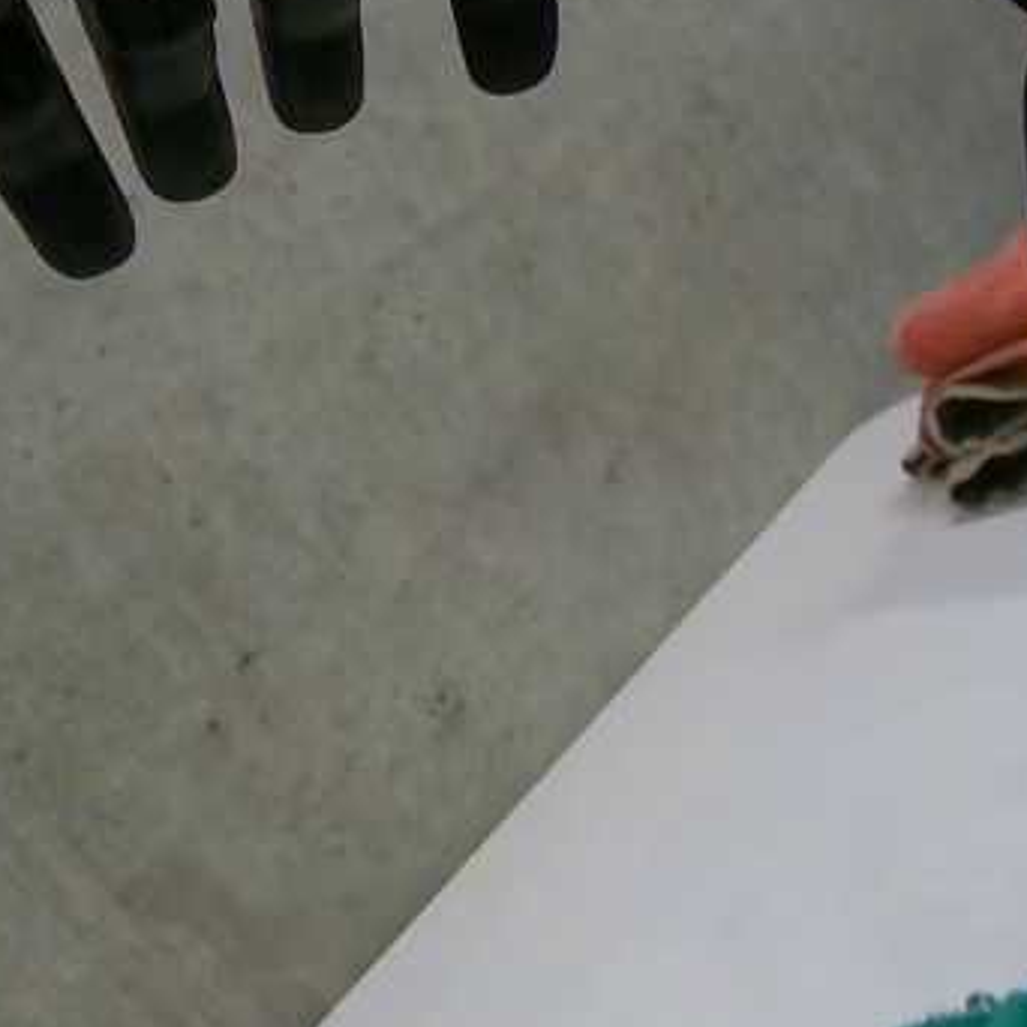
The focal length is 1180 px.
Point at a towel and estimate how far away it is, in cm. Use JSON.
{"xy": [1001, 424], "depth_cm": 58.5}
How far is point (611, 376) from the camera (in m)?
0.811
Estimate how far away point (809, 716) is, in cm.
53.5
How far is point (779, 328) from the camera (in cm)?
91.6
